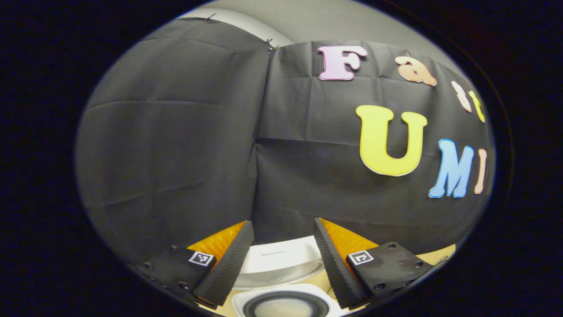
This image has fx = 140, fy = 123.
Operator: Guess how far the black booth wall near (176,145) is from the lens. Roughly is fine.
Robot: 45 centimeters
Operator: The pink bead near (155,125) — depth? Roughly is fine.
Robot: no pink bead visible
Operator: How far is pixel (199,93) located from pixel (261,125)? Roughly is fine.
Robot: 40 centimeters
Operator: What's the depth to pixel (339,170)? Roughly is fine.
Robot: 59 centimeters
